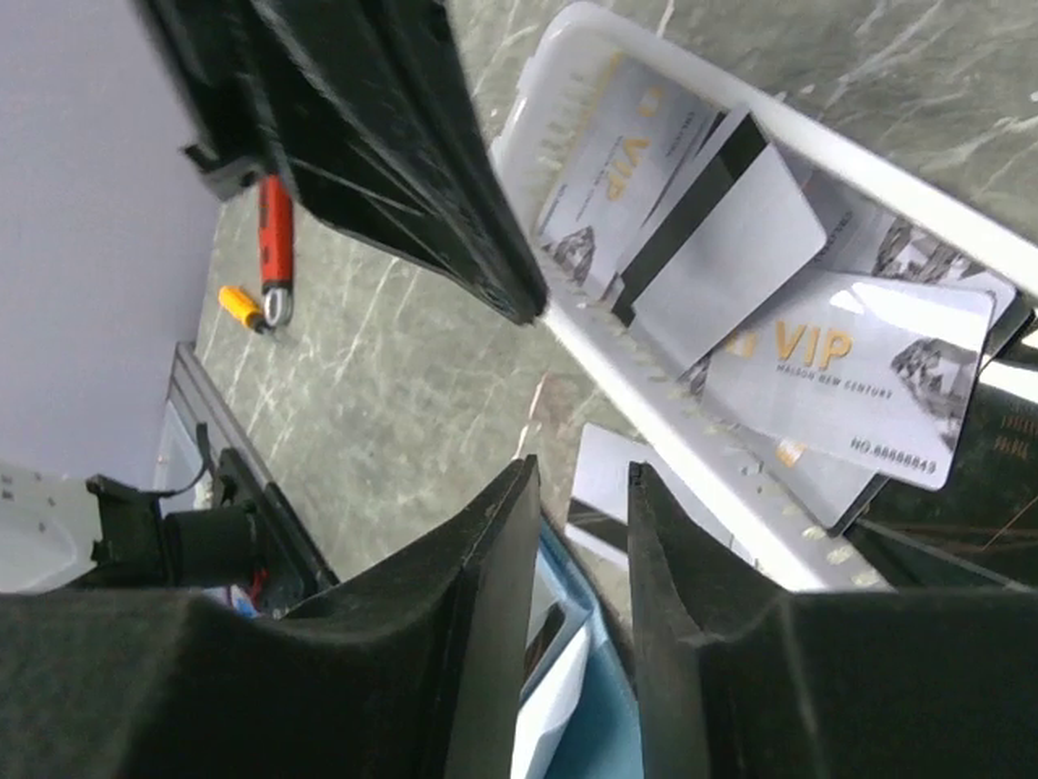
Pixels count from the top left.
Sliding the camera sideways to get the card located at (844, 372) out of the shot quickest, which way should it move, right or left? left
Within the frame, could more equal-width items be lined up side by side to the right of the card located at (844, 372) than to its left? no
